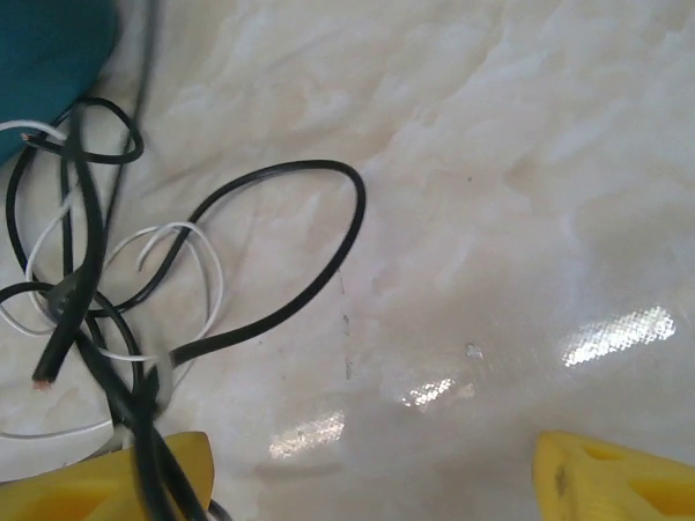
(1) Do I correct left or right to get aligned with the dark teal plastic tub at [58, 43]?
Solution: left
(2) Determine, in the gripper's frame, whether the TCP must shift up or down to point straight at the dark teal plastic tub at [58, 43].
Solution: up
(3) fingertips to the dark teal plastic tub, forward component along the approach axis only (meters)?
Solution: 0.124 m
